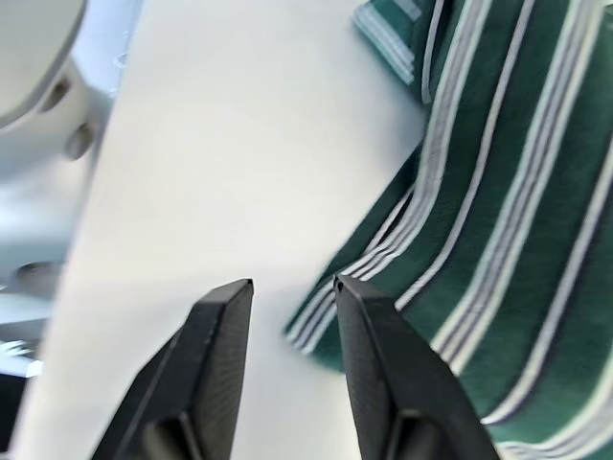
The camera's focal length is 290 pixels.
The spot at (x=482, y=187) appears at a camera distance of 0.13 m.
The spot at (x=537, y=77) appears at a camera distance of 0.12 m.
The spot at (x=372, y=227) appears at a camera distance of 0.15 m.
